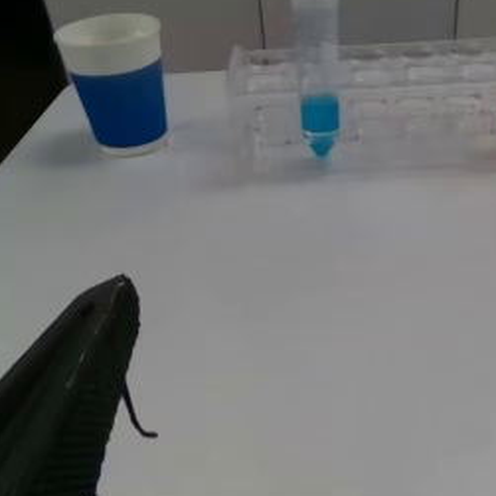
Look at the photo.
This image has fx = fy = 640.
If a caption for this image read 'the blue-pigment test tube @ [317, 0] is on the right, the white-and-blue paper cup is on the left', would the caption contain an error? No.
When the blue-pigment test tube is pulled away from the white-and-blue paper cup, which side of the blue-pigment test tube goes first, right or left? Right.
